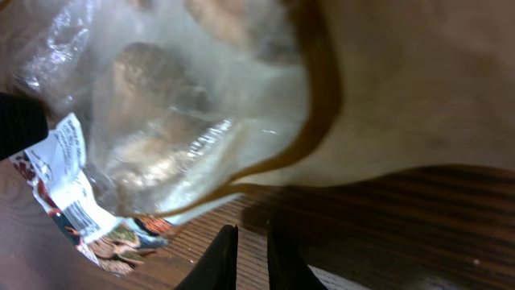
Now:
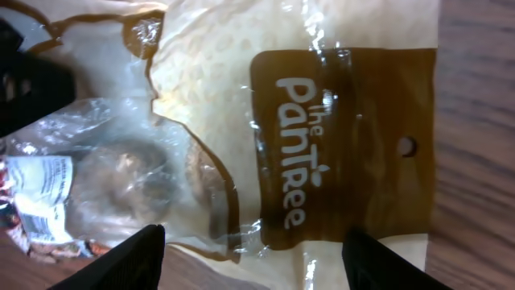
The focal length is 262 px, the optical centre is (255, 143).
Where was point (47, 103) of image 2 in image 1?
moved
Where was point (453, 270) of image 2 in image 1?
out of view
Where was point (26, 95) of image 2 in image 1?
moved
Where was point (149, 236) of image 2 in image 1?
on the gripper
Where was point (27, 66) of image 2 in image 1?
moved
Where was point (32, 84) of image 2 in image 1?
moved
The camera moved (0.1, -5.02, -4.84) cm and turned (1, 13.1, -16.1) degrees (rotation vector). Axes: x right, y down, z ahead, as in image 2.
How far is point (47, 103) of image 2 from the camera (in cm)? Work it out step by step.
Match in image 1: it moved, so can't triangulate
Depth ≈ 10.2 cm
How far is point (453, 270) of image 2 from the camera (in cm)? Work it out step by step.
Match in image 1: out of view, so can't triangulate
Depth ≈ 10.0 cm
